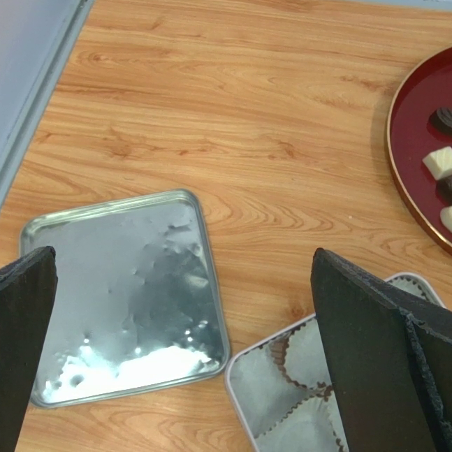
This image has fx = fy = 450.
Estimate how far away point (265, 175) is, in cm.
48.3
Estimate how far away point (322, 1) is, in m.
0.589
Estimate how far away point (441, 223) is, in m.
0.440
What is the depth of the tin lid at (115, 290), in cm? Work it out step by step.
Real span: about 19.0 cm
Edges: (100, 203), (134, 393)
Span in pixels = sqrt((134 - 100)^2 + (393 - 203)^2) = 193 px
Depth = focal length * real span / span in pixels = 450 * 19.0 / 193 = 44.3 cm
